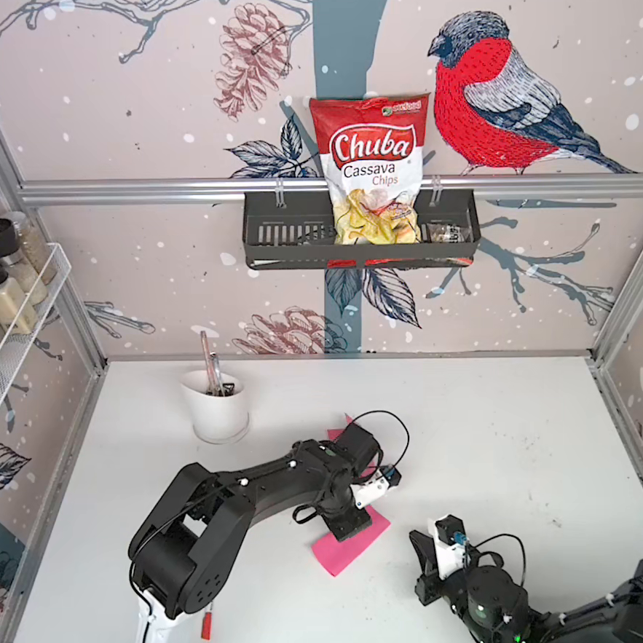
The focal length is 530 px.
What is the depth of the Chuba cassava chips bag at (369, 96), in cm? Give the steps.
True span: about 18.4 cm
Edges: (309, 99), (429, 92)
Span in pixels = sqrt((429 - 309)^2 + (99 - 92)^2) = 120 px
Depth = focal length * true span / span in pixels = 530 * 18.4 / 120 = 81.3 cm
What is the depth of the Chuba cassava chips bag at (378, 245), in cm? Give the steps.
True span: about 14.4 cm
Edges: (335, 246), (420, 244)
Span in pixels = sqrt((420 - 335)^2 + (246 - 244)^2) = 85 px
Depth = focal length * true span / span in pixels = 530 * 14.4 / 85 = 89.8 cm
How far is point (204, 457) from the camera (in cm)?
107.9
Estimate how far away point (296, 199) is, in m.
0.94
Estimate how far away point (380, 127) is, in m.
0.80
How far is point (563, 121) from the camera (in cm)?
90.0
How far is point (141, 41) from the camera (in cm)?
80.2
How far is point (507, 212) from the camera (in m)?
1.04
